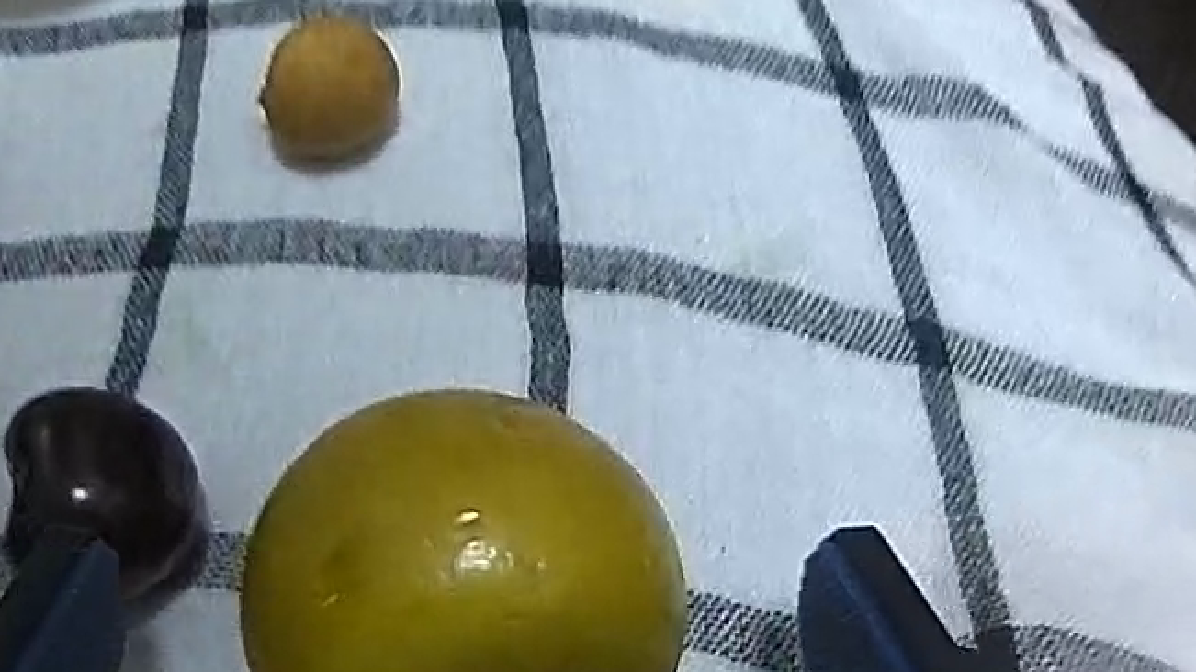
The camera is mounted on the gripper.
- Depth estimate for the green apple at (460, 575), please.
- Approx. 10.1cm
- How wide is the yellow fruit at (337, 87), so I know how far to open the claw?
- Approx. 2.1cm
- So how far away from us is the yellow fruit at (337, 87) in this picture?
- Approx. 17.6cm
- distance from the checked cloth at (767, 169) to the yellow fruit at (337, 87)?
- Approx. 7.1cm
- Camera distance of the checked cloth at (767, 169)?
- Approx. 18.1cm
